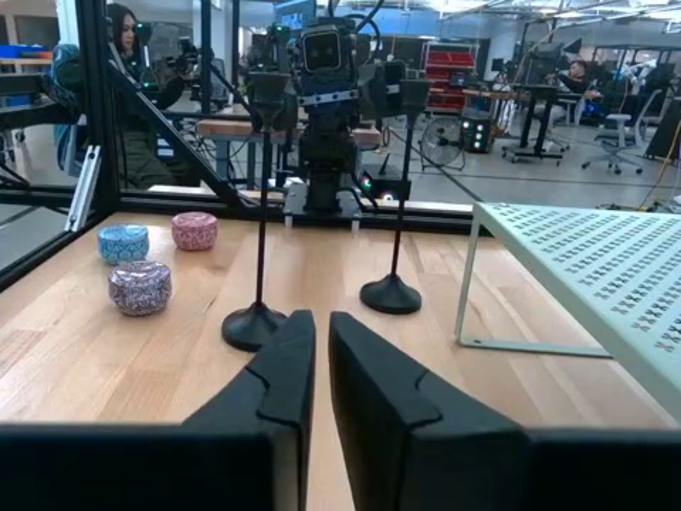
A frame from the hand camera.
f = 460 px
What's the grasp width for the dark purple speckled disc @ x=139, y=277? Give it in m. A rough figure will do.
0.06 metres

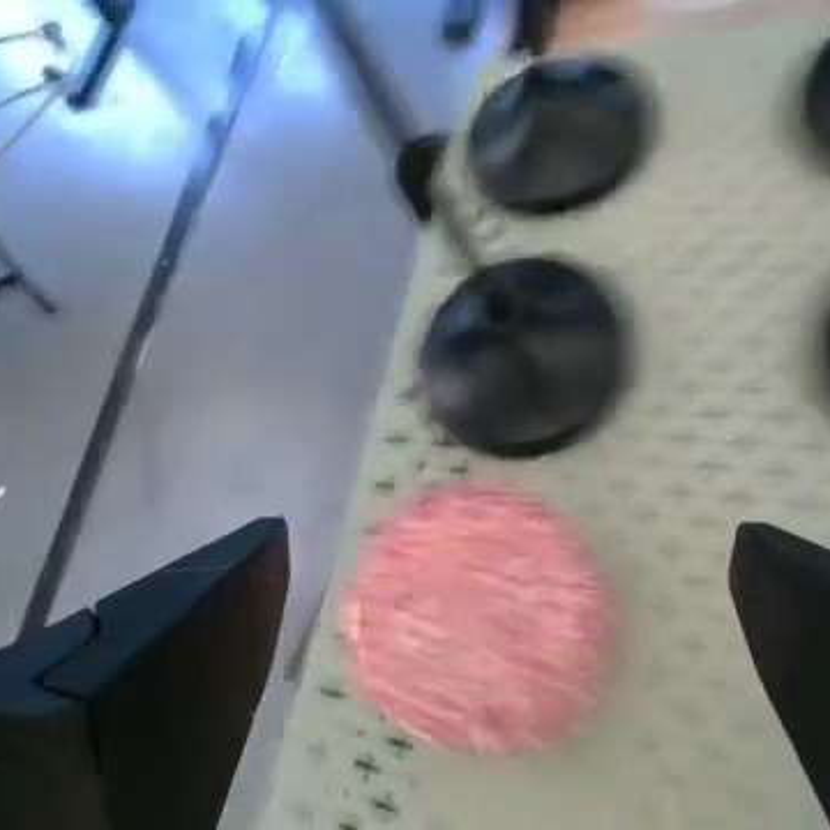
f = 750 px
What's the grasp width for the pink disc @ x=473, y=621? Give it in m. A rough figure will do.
0.06 metres

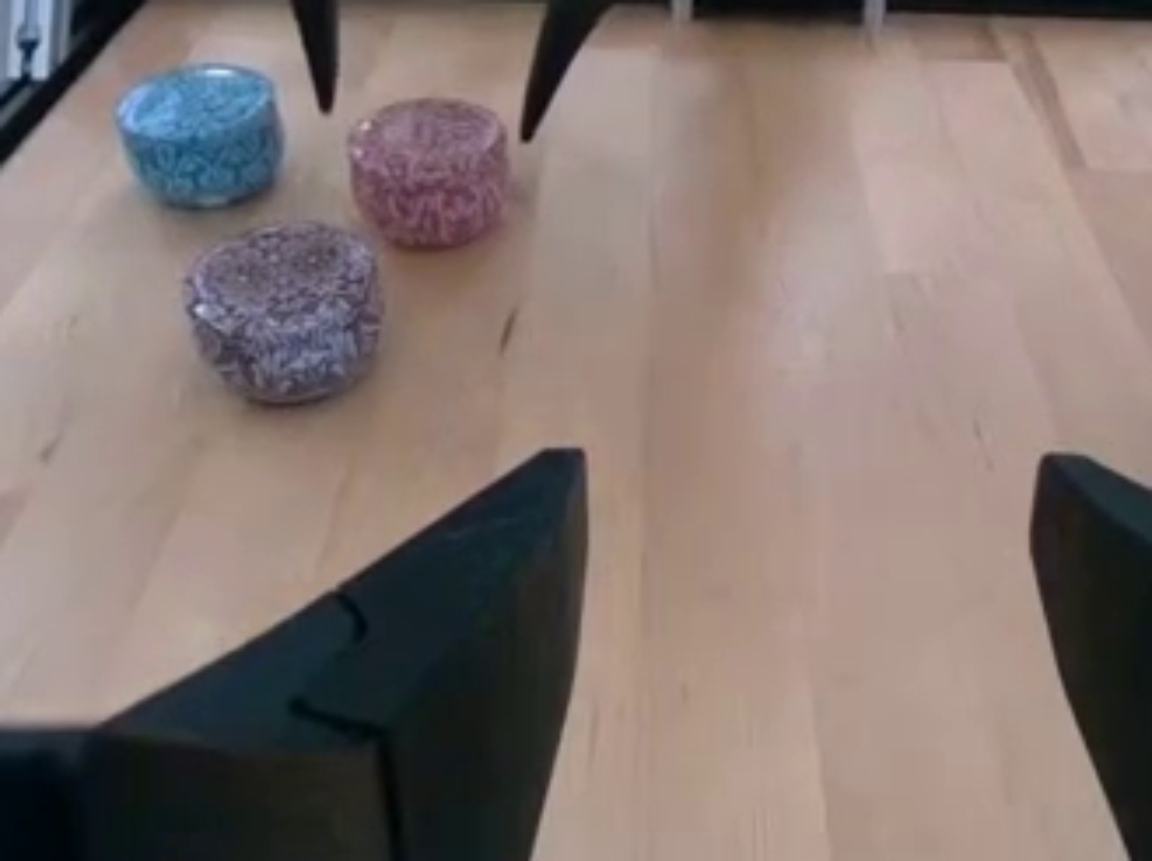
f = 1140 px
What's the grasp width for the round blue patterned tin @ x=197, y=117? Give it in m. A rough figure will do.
0.06 metres

